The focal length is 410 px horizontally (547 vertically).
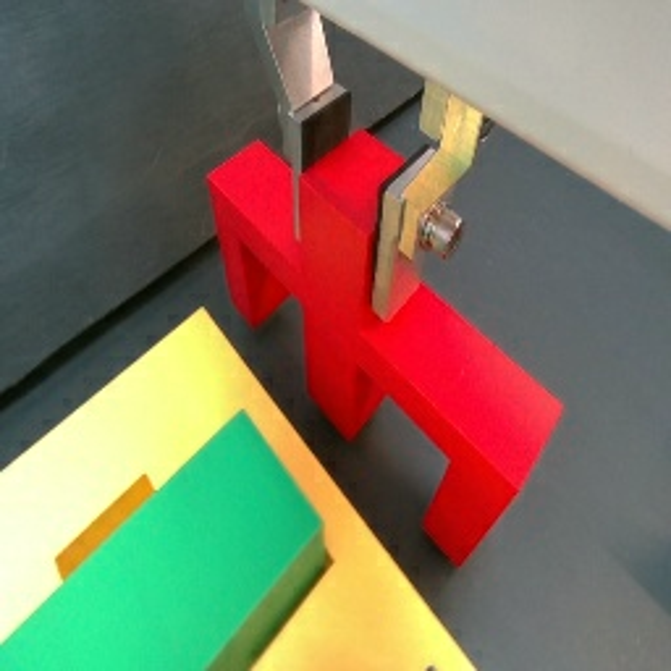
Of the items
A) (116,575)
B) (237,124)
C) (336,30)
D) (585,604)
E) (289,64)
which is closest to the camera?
(116,575)

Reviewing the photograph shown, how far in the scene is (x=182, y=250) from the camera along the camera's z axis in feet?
0.84

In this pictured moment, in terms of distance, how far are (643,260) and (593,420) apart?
11.4 cm

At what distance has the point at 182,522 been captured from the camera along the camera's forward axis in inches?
4.32

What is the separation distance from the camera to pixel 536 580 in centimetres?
17.9

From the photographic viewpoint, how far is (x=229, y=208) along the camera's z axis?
0.19m

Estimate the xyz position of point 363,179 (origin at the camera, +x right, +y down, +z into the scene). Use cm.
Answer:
(1.2, -4.0, 13.9)

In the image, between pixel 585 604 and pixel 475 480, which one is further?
pixel 585 604

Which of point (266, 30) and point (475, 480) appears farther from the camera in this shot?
point (475, 480)

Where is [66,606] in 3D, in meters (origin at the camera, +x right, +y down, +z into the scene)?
(-0.064, 0.050, 0.100)

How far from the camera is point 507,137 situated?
0.34 meters

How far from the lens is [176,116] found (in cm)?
25.5

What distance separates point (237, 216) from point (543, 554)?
0.593ft

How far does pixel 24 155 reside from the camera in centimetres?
21.7

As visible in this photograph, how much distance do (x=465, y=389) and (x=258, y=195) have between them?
0.11 metres

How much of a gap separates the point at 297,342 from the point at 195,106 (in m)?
0.13

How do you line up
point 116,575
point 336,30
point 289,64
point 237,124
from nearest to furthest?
point 116,575 → point 289,64 → point 237,124 → point 336,30

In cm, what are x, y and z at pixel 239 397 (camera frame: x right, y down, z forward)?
(-3.4, 1.7, 15.9)

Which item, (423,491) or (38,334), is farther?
(38,334)

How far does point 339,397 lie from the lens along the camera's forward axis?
0.641 ft

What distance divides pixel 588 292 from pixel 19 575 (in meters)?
0.30

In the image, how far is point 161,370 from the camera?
165 mm

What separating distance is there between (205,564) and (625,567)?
18.4cm
